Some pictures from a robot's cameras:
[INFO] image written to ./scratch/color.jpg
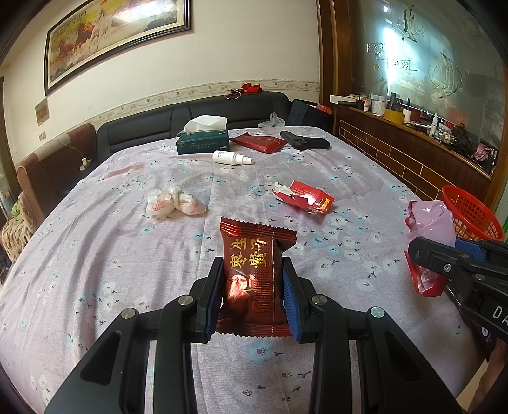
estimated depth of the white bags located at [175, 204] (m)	0.285
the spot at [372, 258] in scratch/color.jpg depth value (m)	0.202
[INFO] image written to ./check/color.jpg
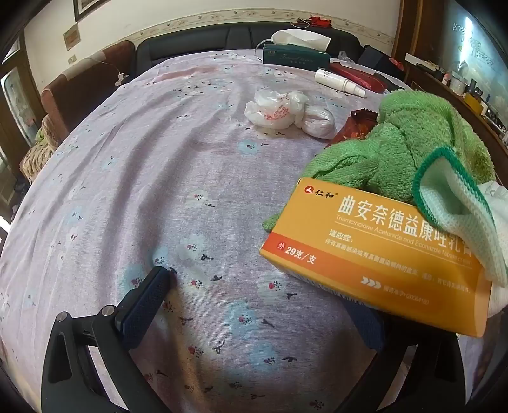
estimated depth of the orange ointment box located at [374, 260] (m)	0.060
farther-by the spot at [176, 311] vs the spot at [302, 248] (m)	0.021
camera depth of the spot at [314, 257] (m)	0.072
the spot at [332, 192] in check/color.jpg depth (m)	0.083
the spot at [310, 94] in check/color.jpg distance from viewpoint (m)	0.257
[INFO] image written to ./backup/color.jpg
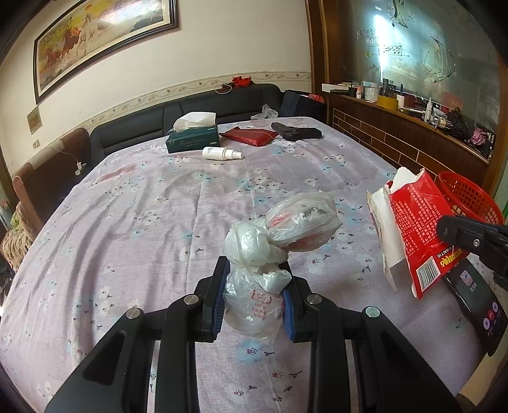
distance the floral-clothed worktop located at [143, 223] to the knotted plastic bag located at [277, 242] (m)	0.259
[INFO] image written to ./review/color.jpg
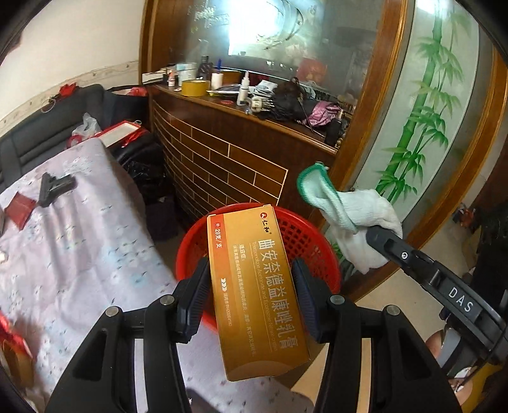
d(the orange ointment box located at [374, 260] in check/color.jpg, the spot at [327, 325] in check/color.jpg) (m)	0.058
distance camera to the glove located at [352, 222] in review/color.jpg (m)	0.126
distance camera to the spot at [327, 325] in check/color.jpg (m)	0.093
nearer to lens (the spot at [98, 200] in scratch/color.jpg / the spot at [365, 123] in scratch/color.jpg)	spot at [98, 200] in scratch/color.jpg
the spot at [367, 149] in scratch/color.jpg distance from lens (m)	0.888
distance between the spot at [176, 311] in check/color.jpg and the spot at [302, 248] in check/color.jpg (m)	0.081
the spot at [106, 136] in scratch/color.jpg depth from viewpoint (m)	1.307
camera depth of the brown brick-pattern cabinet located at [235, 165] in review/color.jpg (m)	0.617
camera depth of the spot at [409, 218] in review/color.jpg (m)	0.413
